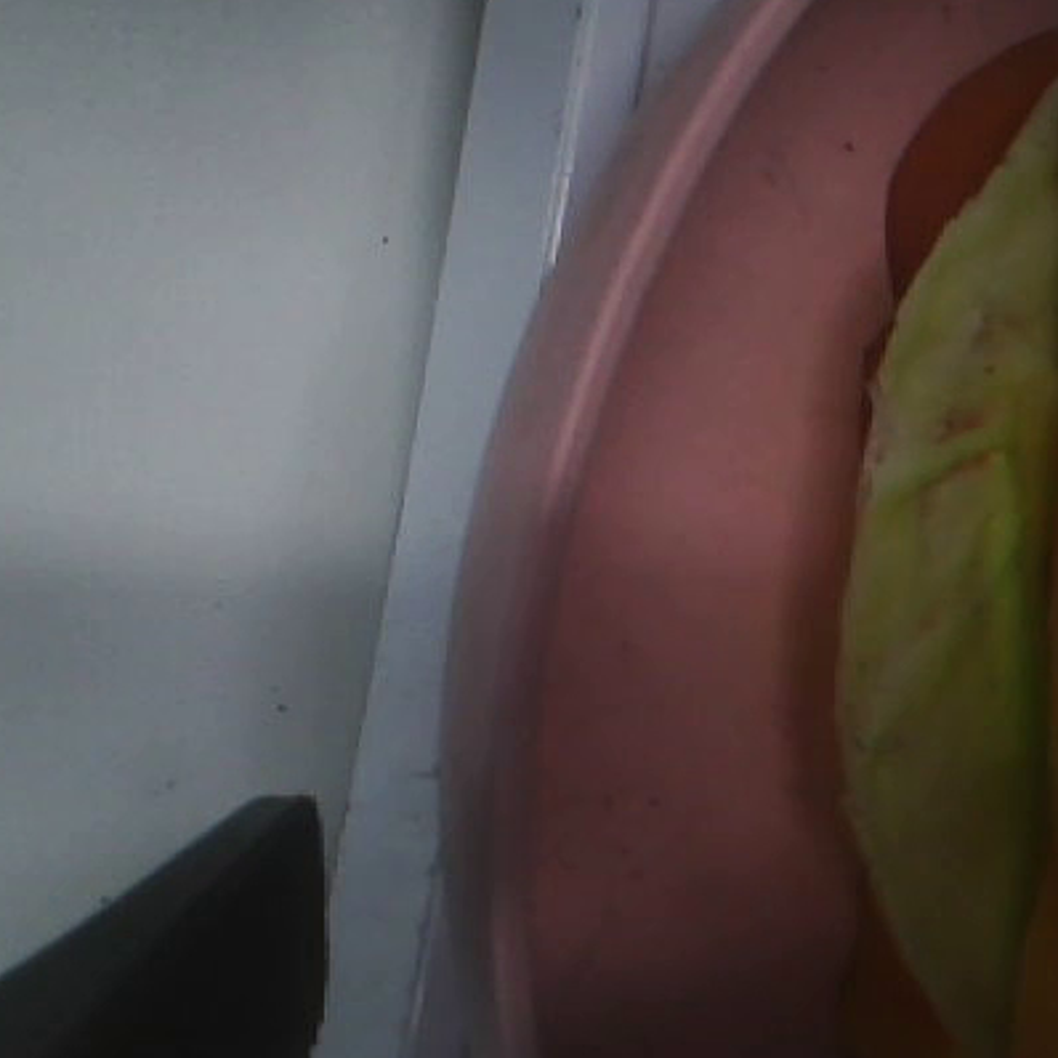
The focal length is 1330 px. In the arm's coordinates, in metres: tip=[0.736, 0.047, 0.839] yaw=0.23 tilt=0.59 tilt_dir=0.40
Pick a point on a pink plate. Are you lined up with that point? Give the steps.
Pink plate: at (679, 761)
Where the gripper would land: (545, 754)
Error right in the image ≈ 0.018 m
Error up in the image ≈ -0.005 m
Image right, in the arm's axes = (cos(yaw), sin(yaw)) = (cos(0.23), sin(0.23)) = (0.974, 0.228)
Image up, in the arm's axes = (-sin(yaw), cos(yaw)) = (-0.228, 0.974)
Move = error right · image right + error up · image up = 0.018 · (0.974, 0.228) + (-0.005) · (-0.228, 0.974) = (0.019, -0.001) m
Target = tip + move = (0.736, 0.047) + (0.019, -0.001) = (0.755, 0.046) m
Length of the move = √(0.019² + (-0.001)²) = 0.019 m
Lined up (within 0.02 m)? 0.019 < 0.02, so yes
